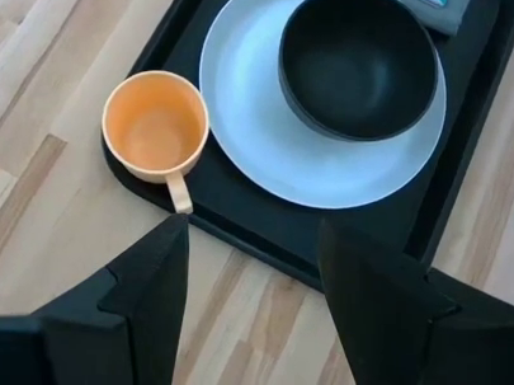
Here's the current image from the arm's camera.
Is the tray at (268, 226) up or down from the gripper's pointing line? down
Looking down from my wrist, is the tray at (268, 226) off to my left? No
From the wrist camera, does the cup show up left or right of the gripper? left
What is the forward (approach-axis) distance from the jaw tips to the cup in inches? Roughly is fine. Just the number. 12
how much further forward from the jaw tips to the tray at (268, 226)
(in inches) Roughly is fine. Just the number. 11
